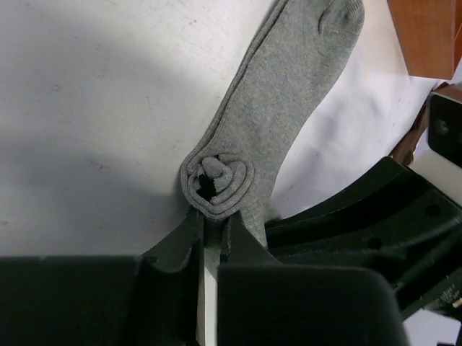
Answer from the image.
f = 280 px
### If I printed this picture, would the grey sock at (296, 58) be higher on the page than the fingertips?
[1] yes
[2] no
1

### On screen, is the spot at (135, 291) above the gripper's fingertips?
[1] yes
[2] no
2

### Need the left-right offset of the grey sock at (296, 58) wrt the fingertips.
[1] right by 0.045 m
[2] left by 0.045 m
1

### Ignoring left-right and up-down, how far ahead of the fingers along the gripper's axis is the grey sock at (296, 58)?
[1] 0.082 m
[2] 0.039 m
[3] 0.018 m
1

